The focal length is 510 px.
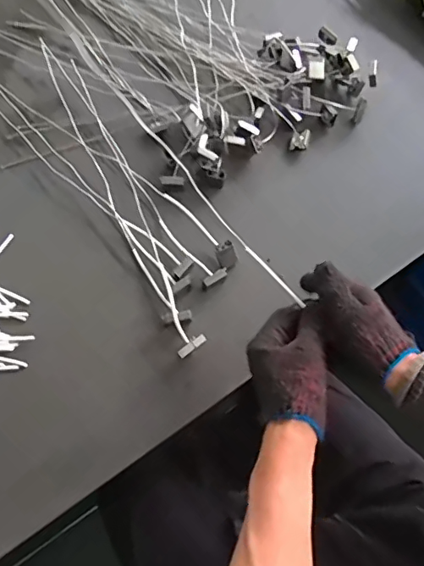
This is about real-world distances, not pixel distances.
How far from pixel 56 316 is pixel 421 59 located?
72.9cm

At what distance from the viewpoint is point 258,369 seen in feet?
1.64

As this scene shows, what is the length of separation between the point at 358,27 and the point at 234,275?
1.805 ft

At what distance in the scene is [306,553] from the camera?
0.43 m

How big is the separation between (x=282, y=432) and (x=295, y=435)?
1.3cm

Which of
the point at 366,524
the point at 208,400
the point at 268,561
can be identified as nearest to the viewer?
the point at 268,561

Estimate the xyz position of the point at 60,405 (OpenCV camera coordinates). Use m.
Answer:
(-0.192, 0.155, 0.660)

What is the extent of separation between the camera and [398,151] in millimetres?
824

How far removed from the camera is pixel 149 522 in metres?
0.61

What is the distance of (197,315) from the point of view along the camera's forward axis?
668 mm

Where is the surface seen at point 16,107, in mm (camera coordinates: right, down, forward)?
(-324, -291, 846)

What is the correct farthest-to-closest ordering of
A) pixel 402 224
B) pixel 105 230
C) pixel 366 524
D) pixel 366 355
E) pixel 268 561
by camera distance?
pixel 402 224, pixel 105 230, pixel 366 524, pixel 366 355, pixel 268 561

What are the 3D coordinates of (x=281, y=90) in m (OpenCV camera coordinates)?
(0.108, -0.300, 0.785)

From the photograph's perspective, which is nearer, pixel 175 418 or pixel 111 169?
pixel 175 418

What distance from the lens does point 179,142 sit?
0.80m

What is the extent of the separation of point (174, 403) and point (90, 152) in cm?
39.8

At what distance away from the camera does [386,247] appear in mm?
840

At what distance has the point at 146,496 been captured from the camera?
24.69 inches

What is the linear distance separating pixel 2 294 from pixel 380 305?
19.53 inches

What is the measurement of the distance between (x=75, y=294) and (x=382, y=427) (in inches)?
17.30

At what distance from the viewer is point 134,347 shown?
26.28 inches

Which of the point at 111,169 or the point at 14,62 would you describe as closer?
the point at 111,169

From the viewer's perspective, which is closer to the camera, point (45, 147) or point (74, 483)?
point (74, 483)
